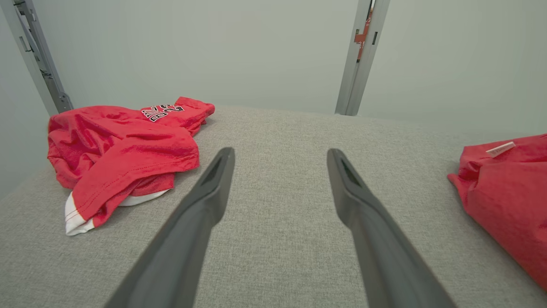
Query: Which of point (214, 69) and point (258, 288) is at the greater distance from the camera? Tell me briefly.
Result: Point (214, 69) is the more distant one.
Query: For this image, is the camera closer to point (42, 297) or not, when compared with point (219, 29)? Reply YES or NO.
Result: YES
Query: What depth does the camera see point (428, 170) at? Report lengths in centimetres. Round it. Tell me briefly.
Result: That's 31 centimetres.
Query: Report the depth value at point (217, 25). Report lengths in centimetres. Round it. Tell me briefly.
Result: Point (217, 25) sits about 64 centimetres away.
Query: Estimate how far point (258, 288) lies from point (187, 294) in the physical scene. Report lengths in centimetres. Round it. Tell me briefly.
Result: Roughly 14 centimetres.
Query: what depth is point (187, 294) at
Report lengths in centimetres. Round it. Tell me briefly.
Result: Looks like 6 centimetres.
